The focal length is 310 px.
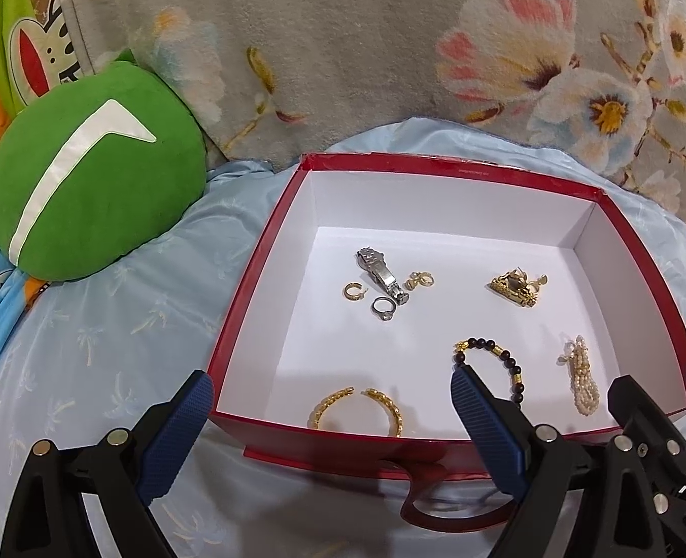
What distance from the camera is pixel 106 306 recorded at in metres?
0.281

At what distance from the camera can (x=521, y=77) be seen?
27.9 cm

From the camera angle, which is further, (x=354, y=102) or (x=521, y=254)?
(x=354, y=102)

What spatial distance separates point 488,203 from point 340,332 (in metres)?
0.199

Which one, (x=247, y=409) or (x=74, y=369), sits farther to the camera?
(x=74, y=369)

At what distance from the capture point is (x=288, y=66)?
0.314 metres

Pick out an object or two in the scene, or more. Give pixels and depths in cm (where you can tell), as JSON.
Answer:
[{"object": "floral blanket", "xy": [381, 53], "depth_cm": 29.6}, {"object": "silver watch", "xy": [381, 270], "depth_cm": 28.3}, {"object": "green cushion", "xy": [92, 180], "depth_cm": 28.0}, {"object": "silver ring", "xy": [384, 308]}, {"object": "open gold bangle", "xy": [355, 411]}]

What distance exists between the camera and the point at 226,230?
0.341 meters

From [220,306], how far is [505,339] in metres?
0.258

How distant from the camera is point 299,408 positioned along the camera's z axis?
209 mm

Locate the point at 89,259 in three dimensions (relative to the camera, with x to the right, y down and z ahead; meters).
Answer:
(-0.326, -0.026, 0.304)

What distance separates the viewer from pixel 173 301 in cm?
28.3

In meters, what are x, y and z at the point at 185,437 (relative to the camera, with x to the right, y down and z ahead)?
(-0.049, 0.050, 0.080)

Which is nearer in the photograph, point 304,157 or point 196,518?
point 196,518

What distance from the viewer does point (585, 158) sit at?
0.338 metres

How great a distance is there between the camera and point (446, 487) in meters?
0.161

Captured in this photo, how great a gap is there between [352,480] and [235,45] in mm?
456

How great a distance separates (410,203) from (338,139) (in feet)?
0.557
